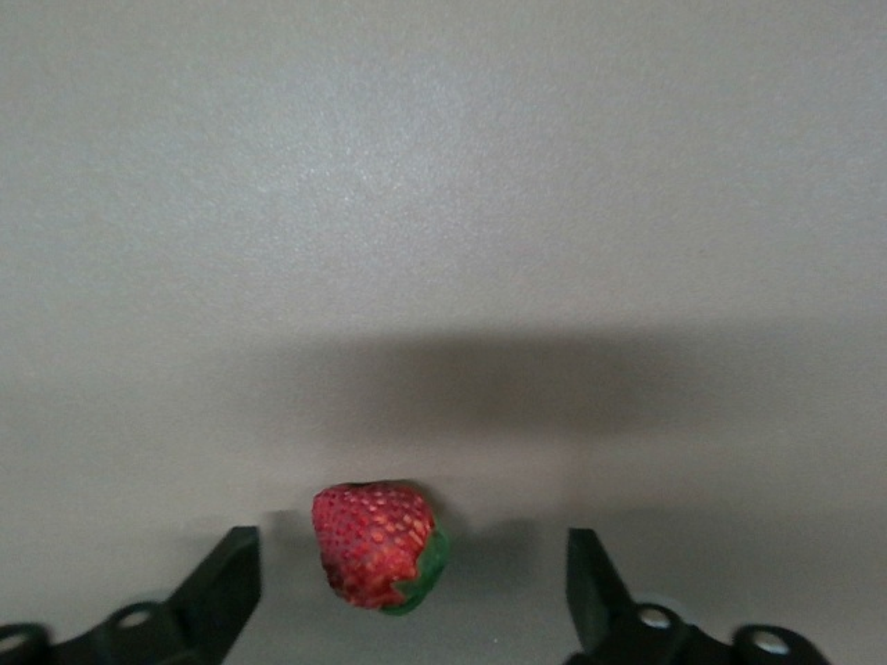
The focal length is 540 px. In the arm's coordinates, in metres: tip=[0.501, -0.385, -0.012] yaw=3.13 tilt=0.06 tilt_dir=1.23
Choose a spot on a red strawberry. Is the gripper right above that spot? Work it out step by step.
Red strawberry: at (383, 546)
Spot straight below the gripper: (414, 541)
Gap right in the picture ≈ -0.005 m
Gap up in the picture ≈ 0.013 m
Picture right, in the arm's axes = (cos(yaw), sin(yaw)) = (cos(3.13), sin(3.13)) = (-1.000, 0.012)
Picture up, in the arm's axes = (-sin(yaw), cos(yaw)) = (-0.012, -1.000)
Move = gap right * picture right + gap up * picture up = -0.005 * (-1.000, 0.012) + 0.013 * (-0.012, -1.000) = (0.005, -0.013) m
New position = tip + move = (0.501, -0.385) + (0.005, -0.013) = (0.506, -0.398) m
Length of the move = sqrt(0.005^2 + (-0.013)^2) = 0.014 m
Lined up (within 0.02 m)? 0.014 < 0.02, so yes
